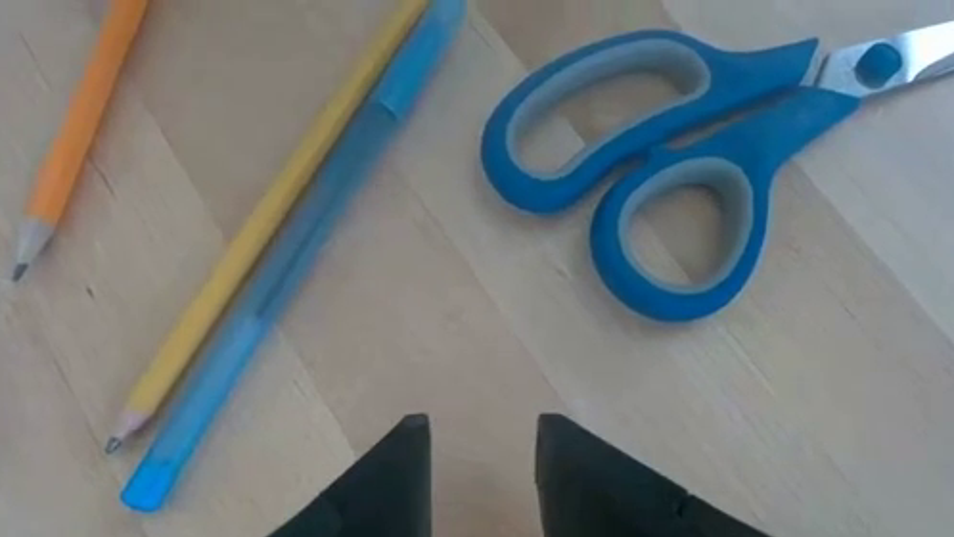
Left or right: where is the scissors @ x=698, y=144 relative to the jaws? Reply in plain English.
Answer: Relative to my fingers, the scissors @ x=698, y=144 are on my right.
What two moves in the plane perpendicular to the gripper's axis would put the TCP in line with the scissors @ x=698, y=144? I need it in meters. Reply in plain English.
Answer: Aligning the claw with the scissors @ x=698, y=144 in the gripper's own frame takes 0.053 m to the right and 0.048 m up.
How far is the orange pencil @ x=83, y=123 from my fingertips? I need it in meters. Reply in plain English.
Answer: The separation between the fingertips and the orange pencil @ x=83, y=123 measures 0.126 m.
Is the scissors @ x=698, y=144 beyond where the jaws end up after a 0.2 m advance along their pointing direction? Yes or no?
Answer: No
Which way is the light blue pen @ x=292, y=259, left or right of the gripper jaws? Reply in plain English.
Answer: In this image, the light blue pen @ x=292, y=259 sits on the gripper's left.
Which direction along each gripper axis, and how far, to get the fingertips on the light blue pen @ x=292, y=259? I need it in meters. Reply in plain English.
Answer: The hand-frame displacement from the fingertips to the light blue pen @ x=292, y=259 is 0.043 m to the left, 0.024 m up and 0.044 m forward.
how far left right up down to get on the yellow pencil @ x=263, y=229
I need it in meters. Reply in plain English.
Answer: Before approaching the yellow pencil @ x=263, y=229, the arm must first move 0.051 m to the left and 0.030 m up.
